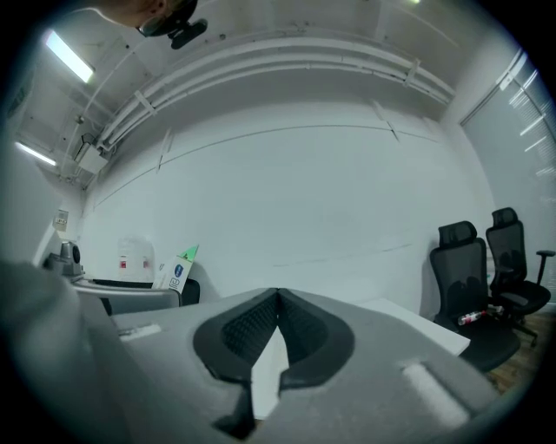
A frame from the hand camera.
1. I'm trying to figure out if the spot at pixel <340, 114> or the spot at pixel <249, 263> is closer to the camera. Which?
the spot at pixel <249, 263>
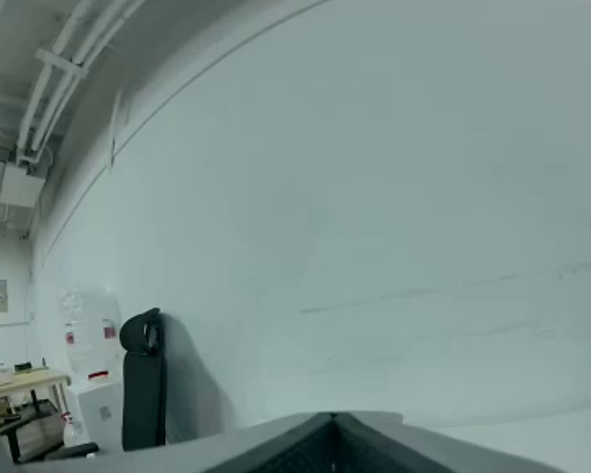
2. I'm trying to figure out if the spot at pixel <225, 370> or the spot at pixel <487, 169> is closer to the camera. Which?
the spot at pixel <487, 169>
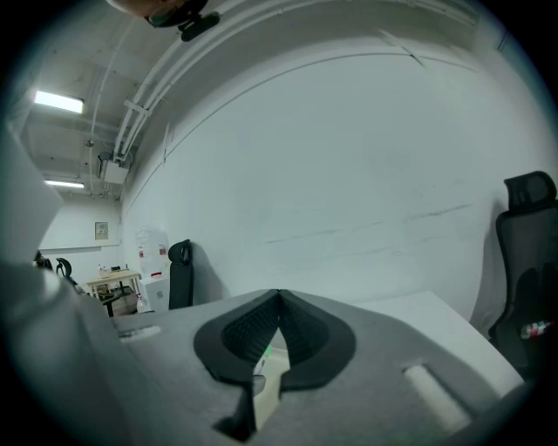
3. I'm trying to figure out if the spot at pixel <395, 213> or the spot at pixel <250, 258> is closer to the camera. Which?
the spot at pixel <395, 213>
